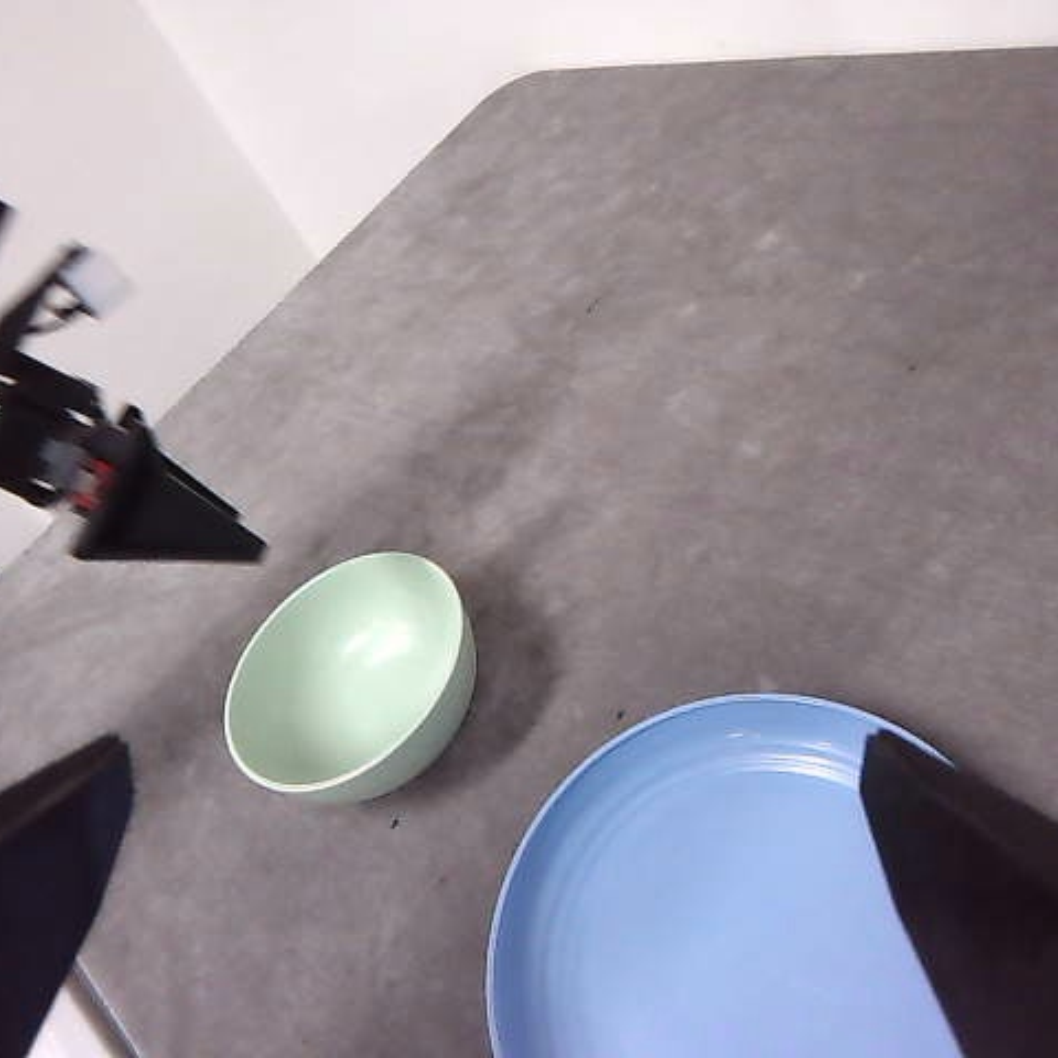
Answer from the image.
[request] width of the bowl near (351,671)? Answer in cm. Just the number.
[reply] 13.5
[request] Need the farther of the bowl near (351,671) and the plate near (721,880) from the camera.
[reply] bowl
